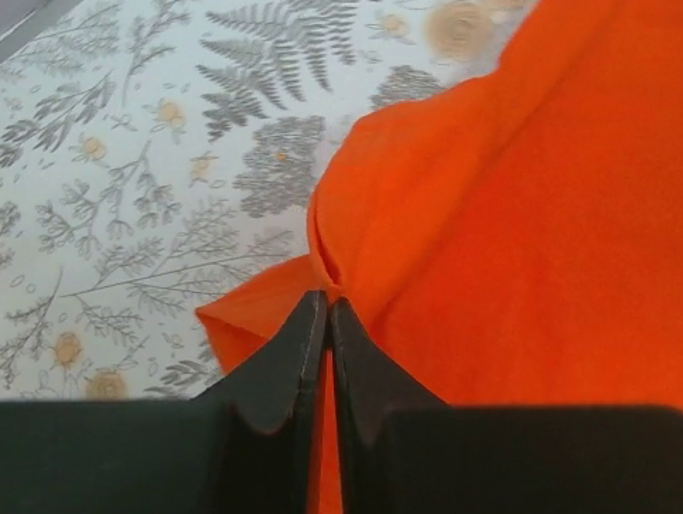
From the viewpoint of this photo, the surface at (37, 275) is 0.360 m away.
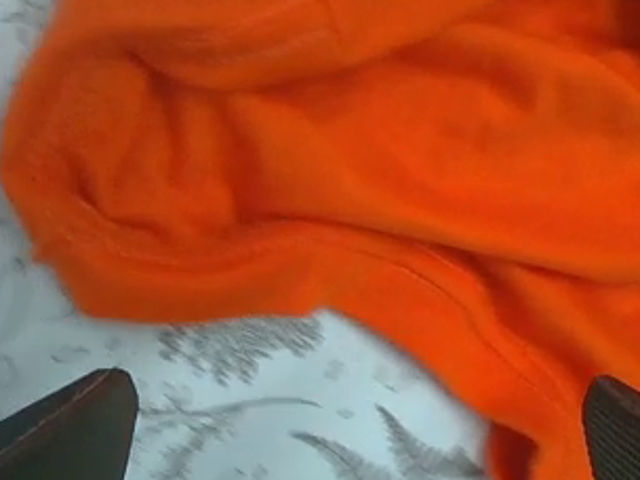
From the viewpoint of this photo, the surface at (116, 304) is 0.200 m away.
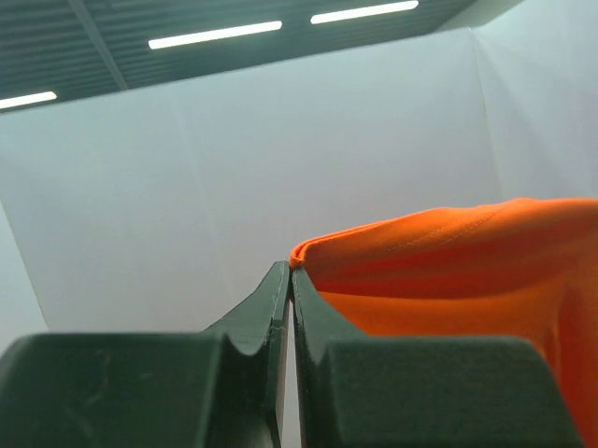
From the viewpoint of this photo, the surface at (317, 324) is 0.085 m away.
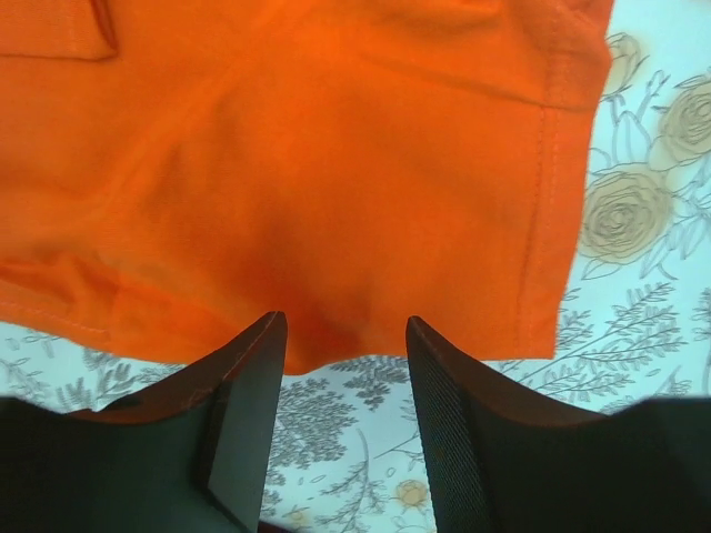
From the viewpoint of this photo, the surface at (222, 218) is 0.167 m away.
